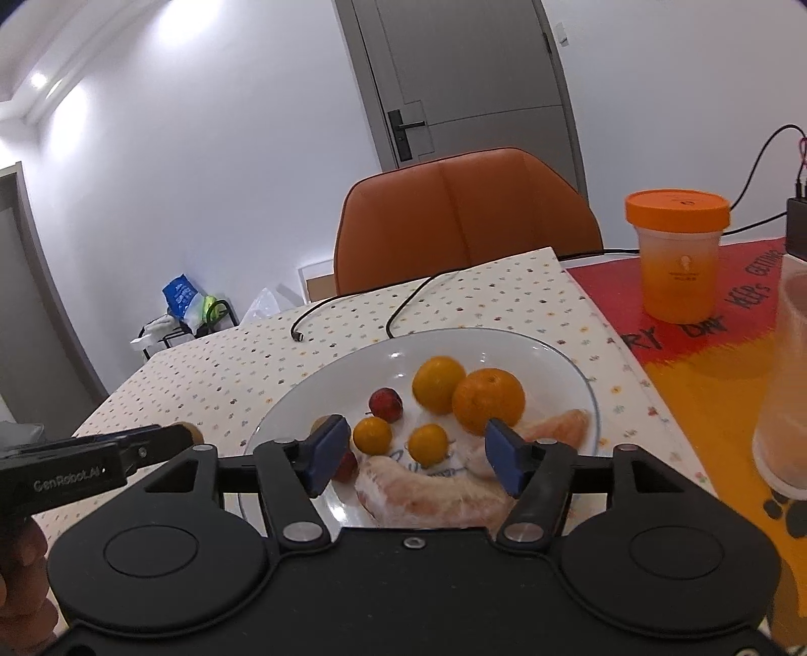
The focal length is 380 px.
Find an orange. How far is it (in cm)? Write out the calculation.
Location: (488, 395)
Edges: (453, 410), (522, 389)
Span in pixels = sqrt((522 - 453)^2 + (410 - 389)^2) = 72 px
Real span ≈ 4.2 cm
Distance = focal length * real span / span in pixels = 380 * 4.2 / 72 = 22.2 cm
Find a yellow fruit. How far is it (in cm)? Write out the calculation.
Location: (427, 445)
Edges: (410, 454), (446, 436)
Span in pixels = sqrt((446 - 410)^2 + (454 - 436)^2) = 40 px
Real span ≈ 2.4 cm
Distance = focal length * real span / span in pixels = 380 * 2.4 / 40 = 22.8 cm
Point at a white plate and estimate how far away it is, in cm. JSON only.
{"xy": [556, 388], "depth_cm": 21.0}
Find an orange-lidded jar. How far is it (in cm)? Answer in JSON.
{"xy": [679, 226], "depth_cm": 23.3}
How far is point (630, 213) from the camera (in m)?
0.275
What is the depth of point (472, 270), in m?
0.488
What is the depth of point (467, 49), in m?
1.264
